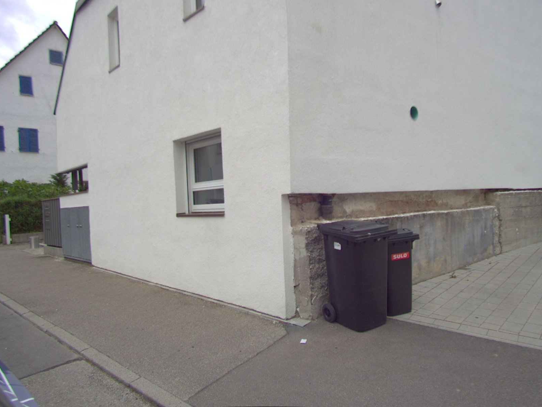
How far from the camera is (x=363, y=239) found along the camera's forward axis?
3150 mm

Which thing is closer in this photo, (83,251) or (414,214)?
(414,214)

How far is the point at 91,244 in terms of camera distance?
7.33 metres

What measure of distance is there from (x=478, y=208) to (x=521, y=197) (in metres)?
1.54

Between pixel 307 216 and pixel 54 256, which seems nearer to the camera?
pixel 307 216

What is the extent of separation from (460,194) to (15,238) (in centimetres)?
1575

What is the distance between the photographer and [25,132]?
18491 millimetres

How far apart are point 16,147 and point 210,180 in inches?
734

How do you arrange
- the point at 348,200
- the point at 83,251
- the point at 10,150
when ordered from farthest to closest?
the point at 10,150, the point at 83,251, the point at 348,200

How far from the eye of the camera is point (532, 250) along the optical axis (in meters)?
6.23

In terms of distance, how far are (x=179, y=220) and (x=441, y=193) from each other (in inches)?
166

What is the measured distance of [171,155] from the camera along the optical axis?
17.0 ft

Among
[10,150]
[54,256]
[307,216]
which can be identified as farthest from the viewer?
[10,150]

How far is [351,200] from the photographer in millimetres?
4379

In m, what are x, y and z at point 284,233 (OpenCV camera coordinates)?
(0.14, 0.33, 3.76)

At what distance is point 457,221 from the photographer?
17.7 feet

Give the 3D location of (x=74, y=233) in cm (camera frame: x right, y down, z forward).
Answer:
(-477, 71, 816)

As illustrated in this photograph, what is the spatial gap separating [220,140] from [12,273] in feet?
19.4

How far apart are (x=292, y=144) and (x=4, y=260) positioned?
32.0 ft

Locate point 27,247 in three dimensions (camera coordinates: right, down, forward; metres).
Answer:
(-8.82, 1.55, 12.18)

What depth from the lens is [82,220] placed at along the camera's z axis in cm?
768

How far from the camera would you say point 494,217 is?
6.01m

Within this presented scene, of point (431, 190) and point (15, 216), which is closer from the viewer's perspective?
point (431, 190)
